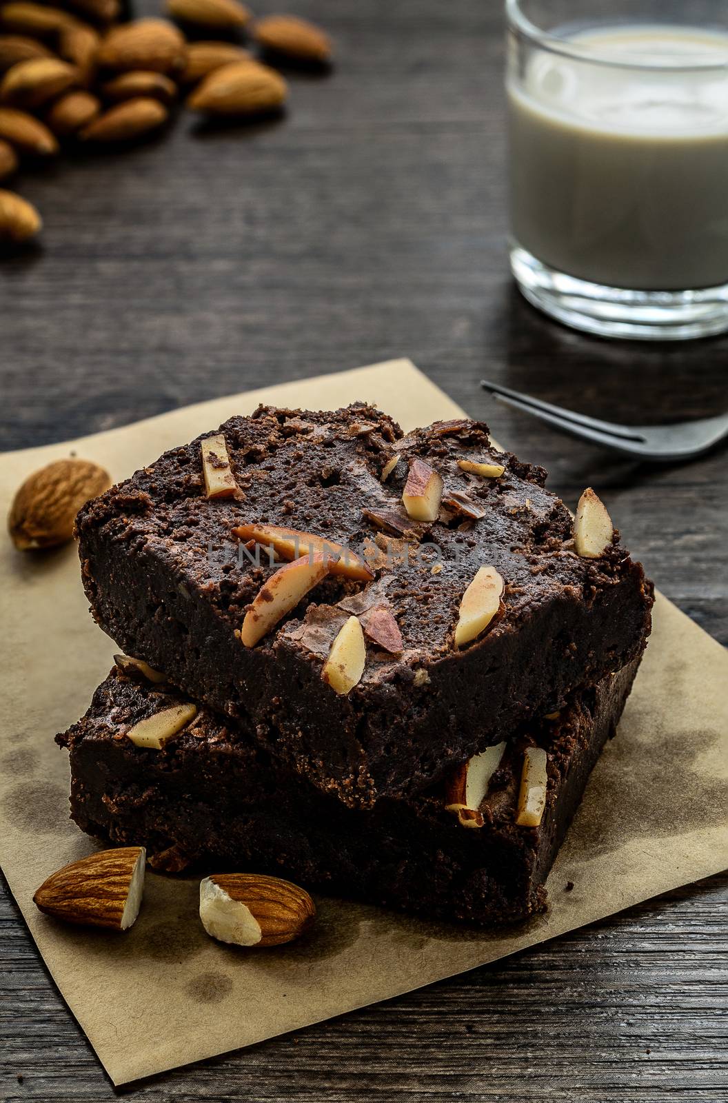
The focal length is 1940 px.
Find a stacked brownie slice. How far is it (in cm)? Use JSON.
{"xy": [354, 661], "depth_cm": 27.2}
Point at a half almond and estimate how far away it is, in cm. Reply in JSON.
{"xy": [96, 889], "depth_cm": 28.4}
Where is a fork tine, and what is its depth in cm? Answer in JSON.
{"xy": [565, 415], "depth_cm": 38.0}
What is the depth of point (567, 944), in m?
0.281
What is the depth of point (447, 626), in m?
0.281
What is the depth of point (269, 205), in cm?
50.1
